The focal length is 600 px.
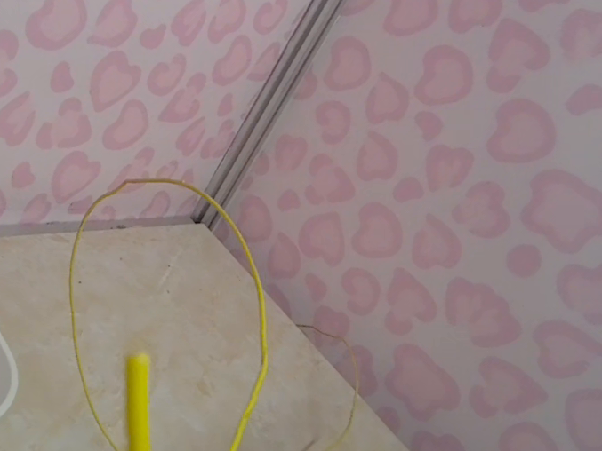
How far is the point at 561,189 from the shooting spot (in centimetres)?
78.2

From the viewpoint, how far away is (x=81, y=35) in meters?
0.59

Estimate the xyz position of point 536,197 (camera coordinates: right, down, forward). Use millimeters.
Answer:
(255, -35, 792)

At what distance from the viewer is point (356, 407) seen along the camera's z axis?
2.646ft

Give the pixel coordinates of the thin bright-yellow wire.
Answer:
[262,344]

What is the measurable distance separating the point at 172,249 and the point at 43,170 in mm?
225

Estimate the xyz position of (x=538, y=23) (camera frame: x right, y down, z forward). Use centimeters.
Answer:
(26.1, -22.4, 77.7)

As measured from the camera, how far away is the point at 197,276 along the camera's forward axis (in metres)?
0.81

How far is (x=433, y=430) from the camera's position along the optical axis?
863 millimetres

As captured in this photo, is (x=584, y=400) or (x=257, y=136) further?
(x=257, y=136)

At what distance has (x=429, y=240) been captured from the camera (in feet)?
2.79

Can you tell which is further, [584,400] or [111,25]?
[584,400]

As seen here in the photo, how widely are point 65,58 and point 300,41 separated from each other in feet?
1.27

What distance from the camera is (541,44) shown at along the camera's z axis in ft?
2.55

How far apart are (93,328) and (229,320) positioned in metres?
0.21

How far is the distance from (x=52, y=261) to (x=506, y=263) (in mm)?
539

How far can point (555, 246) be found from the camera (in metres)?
0.79
